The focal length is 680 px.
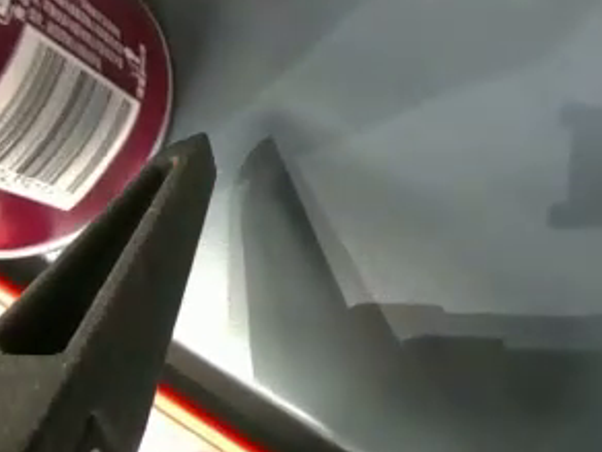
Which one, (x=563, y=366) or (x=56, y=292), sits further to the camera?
(x=563, y=366)

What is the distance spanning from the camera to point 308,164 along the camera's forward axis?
0.147 meters

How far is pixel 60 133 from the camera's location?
13.4 cm

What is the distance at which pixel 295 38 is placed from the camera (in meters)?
0.153

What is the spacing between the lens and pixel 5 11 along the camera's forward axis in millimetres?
114

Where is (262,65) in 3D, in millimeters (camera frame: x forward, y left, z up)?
(154, 8, 36)

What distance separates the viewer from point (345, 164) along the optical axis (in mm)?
145

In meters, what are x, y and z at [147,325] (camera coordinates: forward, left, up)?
(0.104, 0.021, -0.014)

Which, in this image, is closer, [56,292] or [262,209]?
[56,292]

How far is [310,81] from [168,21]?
0.038 m

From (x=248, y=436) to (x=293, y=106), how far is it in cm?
6.8

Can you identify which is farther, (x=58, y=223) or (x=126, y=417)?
(x=58, y=223)

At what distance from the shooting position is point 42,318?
0.094 meters

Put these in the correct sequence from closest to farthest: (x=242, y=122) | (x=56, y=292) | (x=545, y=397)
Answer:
(x=56, y=292)
(x=545, y=397)
(x=242, y=122)

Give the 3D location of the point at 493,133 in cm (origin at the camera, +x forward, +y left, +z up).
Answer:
(13.8, -4.0, 1.9)

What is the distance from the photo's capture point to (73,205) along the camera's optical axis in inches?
5.94

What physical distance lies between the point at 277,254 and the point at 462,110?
0.161 feet

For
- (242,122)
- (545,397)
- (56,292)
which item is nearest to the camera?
(56,292)

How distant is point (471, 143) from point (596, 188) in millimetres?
27

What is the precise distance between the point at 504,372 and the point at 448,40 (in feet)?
0.232

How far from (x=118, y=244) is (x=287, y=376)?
0.162ft

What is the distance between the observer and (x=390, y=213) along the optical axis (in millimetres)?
140

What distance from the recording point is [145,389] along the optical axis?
103 mm
